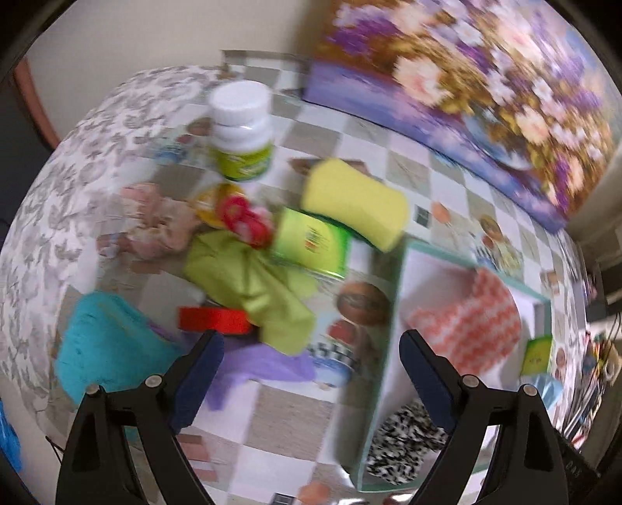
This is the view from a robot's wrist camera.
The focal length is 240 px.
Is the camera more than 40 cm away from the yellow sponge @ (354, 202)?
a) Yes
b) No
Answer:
b
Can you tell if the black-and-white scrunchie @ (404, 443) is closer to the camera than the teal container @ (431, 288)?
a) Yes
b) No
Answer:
a
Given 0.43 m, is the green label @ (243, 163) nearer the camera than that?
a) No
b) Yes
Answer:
b
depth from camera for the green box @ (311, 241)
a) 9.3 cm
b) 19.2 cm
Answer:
b
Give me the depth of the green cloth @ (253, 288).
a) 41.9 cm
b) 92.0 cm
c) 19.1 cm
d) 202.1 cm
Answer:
c
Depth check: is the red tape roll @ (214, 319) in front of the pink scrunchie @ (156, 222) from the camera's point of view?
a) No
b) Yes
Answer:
b
